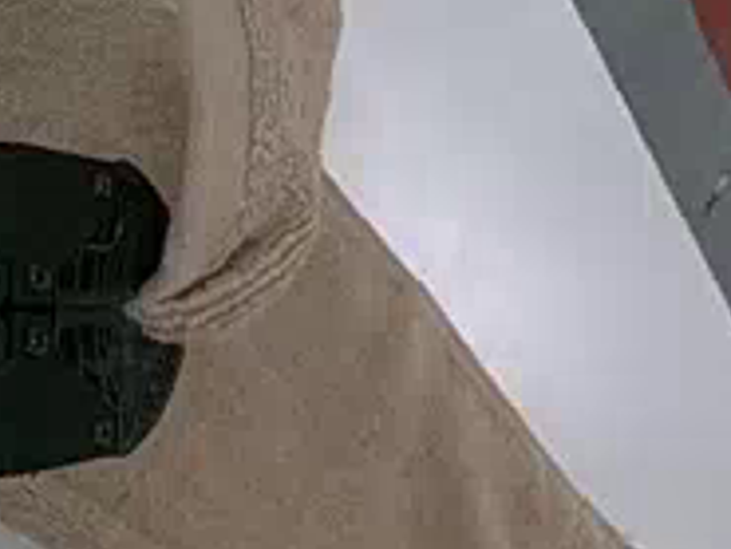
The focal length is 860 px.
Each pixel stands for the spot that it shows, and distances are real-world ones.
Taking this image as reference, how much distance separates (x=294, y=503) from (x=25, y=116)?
0.167 meters

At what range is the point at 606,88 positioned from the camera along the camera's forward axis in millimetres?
491

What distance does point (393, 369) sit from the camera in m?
0.367

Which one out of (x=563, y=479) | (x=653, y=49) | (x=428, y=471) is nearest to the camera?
(x=428, y=471)

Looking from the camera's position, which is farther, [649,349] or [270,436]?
[649,349]

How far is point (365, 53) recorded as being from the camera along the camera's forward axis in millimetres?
386

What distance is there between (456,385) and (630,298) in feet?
0.530

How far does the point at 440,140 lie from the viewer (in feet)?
1.345

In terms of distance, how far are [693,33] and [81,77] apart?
6.714 feet

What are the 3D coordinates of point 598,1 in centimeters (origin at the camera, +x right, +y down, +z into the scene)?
(50.5, -58.9, 182.0)

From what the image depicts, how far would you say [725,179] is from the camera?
2108mm

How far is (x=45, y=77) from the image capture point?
279 mm

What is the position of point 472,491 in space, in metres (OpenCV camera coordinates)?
(0.050, 0.100, 0.388)

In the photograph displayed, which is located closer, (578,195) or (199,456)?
(199,456)

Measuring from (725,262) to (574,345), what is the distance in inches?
71.69

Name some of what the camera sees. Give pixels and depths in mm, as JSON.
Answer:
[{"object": "flat towel", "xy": [329, 491], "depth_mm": 347}]

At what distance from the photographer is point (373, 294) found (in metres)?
0.364

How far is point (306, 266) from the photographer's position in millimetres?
346
